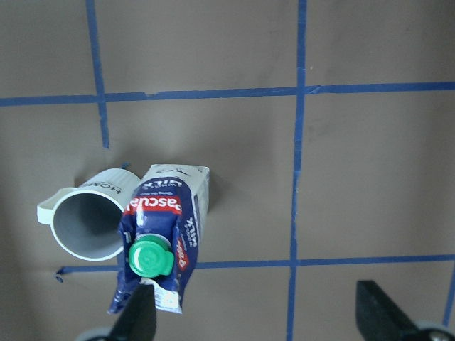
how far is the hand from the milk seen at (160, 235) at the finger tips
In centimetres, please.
11.8 cm

